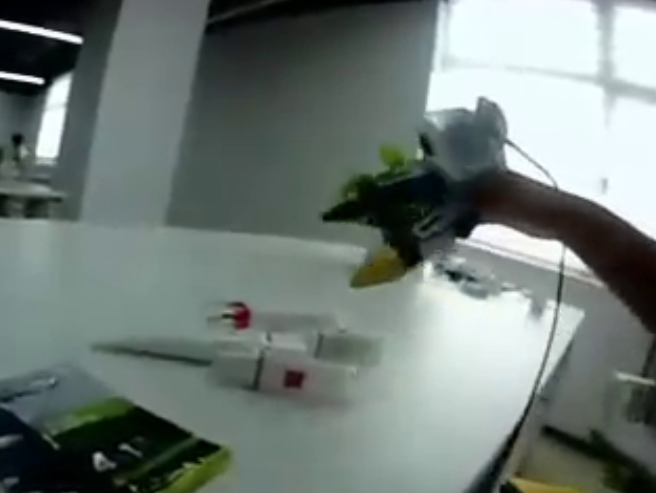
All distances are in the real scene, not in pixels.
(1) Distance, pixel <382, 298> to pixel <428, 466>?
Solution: 0.630 m
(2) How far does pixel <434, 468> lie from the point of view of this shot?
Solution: 0.280 m
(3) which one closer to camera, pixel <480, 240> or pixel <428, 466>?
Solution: pixel <428, 466>
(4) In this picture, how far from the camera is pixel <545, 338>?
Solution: 0.882 m
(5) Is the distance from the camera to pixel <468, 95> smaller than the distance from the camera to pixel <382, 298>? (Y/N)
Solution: N
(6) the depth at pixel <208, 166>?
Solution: 3.862 m
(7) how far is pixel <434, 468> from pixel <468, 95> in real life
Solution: 2.735 m
